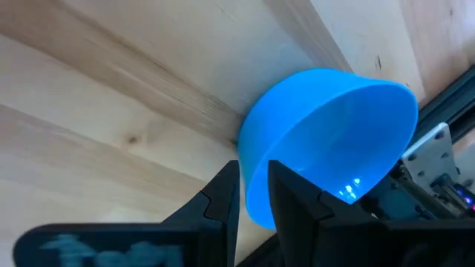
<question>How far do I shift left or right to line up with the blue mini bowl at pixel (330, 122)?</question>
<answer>Right by 61 mm.</answer>
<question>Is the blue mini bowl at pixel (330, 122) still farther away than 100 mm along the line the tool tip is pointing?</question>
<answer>No.</answer>
